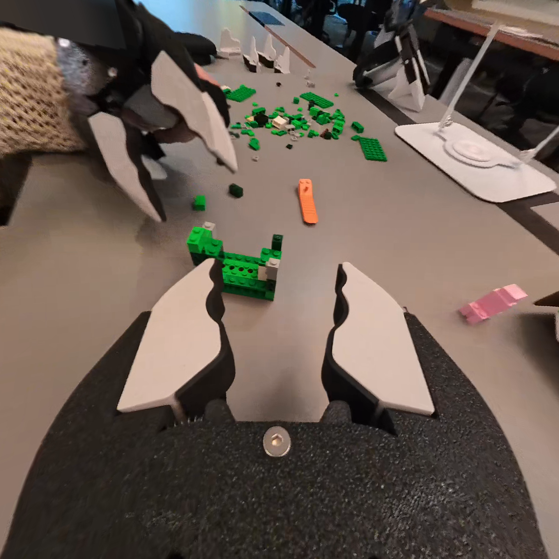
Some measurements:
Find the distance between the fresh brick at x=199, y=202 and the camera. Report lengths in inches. 10.1 in
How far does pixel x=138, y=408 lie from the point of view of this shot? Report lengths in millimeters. 59 mm
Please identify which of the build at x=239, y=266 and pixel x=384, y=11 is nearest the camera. the build at x=239, y=266
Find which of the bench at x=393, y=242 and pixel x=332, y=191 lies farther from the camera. pixel x=332, y=191
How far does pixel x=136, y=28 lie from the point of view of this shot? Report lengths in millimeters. 164 mm
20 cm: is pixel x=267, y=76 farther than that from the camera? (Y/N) Y
